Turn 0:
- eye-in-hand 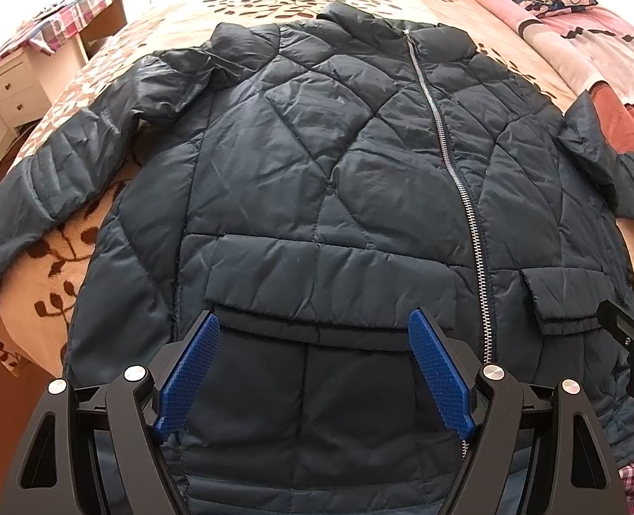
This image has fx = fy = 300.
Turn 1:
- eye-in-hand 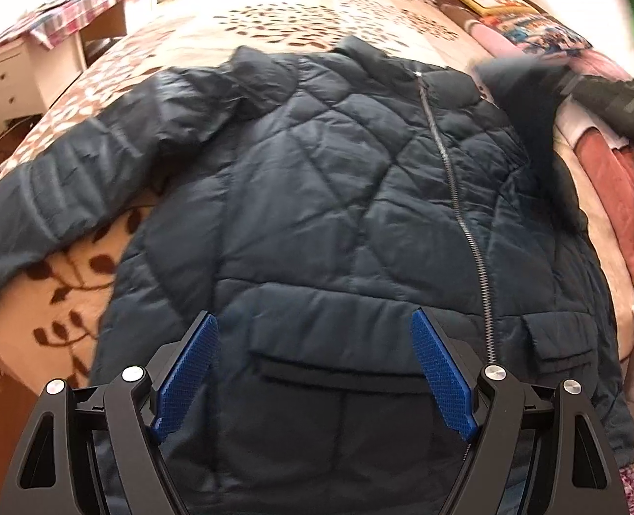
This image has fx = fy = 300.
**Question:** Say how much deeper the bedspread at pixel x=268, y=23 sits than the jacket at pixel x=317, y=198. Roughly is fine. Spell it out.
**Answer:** ten inches

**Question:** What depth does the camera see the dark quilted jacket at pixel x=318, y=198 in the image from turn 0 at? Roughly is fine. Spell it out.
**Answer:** eight inches

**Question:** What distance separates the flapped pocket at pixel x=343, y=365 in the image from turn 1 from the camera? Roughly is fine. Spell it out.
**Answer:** six inches

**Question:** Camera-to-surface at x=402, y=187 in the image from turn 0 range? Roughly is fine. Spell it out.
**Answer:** eight inches

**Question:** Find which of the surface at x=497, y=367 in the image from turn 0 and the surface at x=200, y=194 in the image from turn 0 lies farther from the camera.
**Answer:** the surface at x=200, y=194 in the image from turn 0

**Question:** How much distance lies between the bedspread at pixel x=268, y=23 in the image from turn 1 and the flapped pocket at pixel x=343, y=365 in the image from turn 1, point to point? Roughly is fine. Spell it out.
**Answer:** twenty-five inches

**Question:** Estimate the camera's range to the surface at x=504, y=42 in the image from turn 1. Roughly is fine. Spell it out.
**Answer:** twenty-seven inches

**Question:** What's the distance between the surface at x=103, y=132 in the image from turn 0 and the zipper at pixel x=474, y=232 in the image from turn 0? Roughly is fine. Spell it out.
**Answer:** thirteen inches

